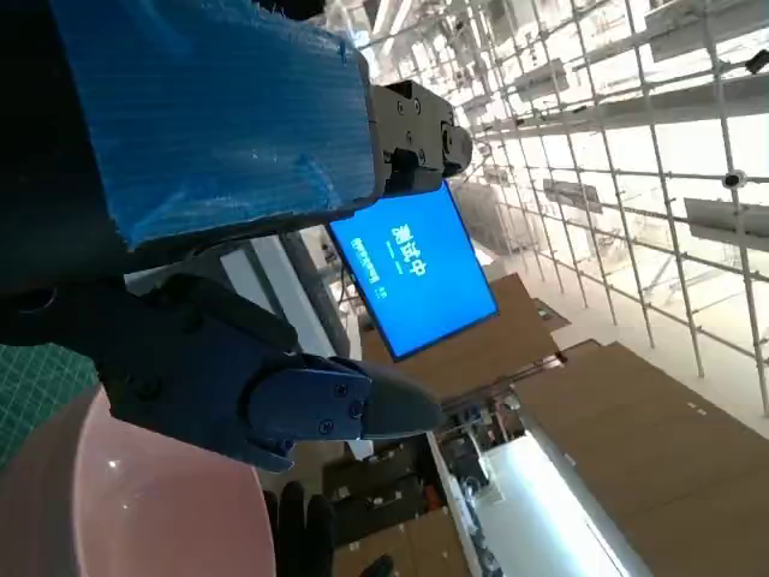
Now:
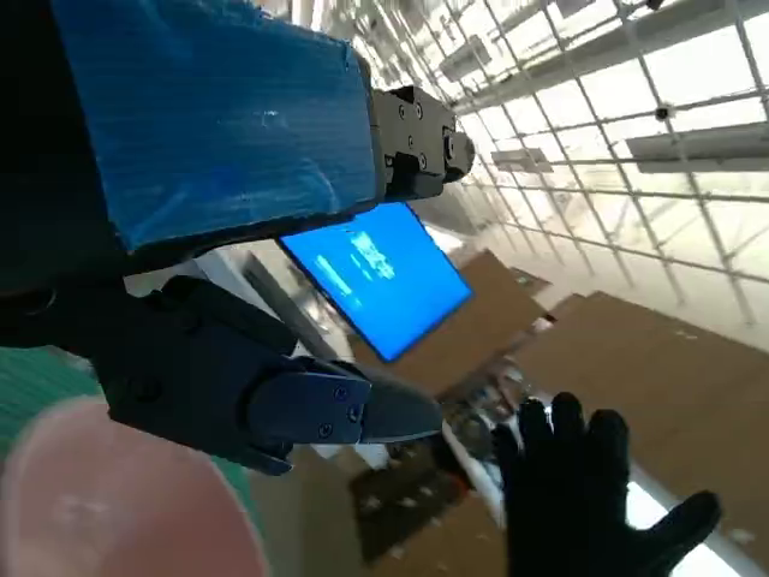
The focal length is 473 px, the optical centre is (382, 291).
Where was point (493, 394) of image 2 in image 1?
[486, 418]
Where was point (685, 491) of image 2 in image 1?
[659, 564]
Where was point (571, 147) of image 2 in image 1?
[627, 193]
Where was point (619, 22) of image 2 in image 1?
[711, 78]
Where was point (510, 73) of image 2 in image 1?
[583, 105]
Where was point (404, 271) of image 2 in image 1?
[435, 271]
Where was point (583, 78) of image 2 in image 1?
[658, 127]
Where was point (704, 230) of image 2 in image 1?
[743, 309]
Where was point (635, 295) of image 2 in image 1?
[653, 356]
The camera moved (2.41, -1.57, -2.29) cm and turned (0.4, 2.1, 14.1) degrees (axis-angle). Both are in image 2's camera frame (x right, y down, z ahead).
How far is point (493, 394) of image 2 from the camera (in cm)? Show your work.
Same point in image 1: (486, 418)
Lens distortion: small
With the camera's turn undone = (486, 418) rotated by (-0.4, -2.1, -14.1) degrees = (496, 394)
Disparity in x = 496 - 493 = 3 px, too small to triangulate
Estimated depth ≈ 361.3 cm
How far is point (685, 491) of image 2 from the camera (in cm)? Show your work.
Same point in image 1: (659, 564)
Lens distortion: small
With the camera's turn undone = (659, 564) rotated by (-0.4, -2.1, -14.1) degrees = (694, 490)
Disparity in x = 694 - 685 = 9 px, too small to triangulate
Estimated depth ≈ 190.2 cm
